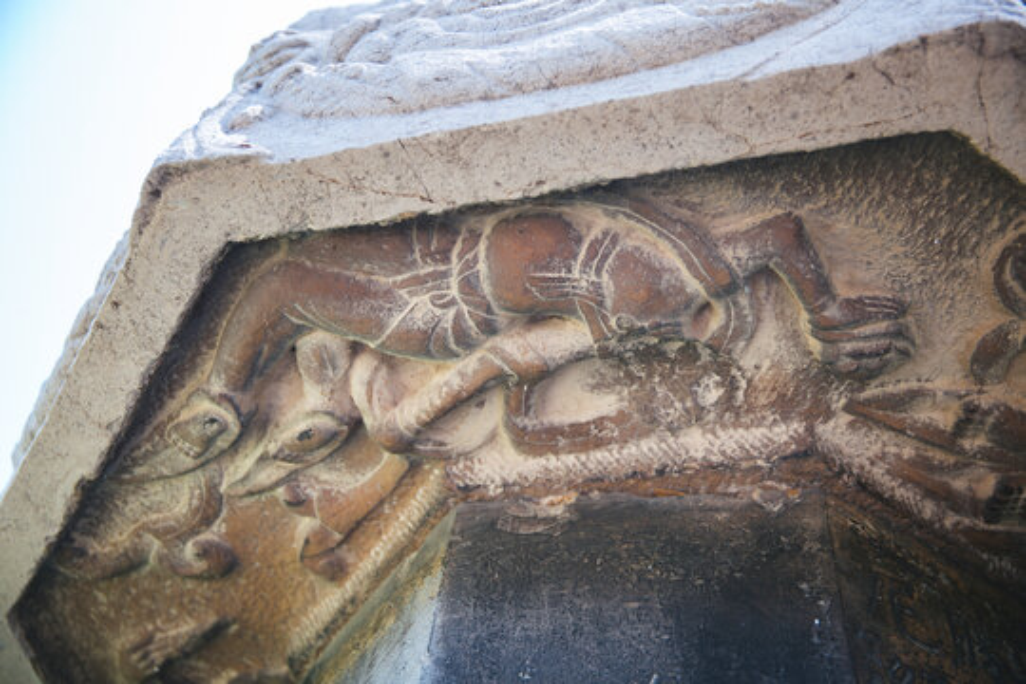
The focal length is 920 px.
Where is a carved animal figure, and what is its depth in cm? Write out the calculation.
Location: (513, 306)
Endpoints: (143, 443), (895, 301)
Size in pixels = sqrt((895 - 143)^2 + (443 - 301)^2) = 765 px
Actual size: about 68.0 cm
Distance = focal length * actual size / size in pixels = 920 * 68.0 / 765 = 81.8 cm
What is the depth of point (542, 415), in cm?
91.4
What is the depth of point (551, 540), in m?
0.890
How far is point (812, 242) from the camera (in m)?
0.778
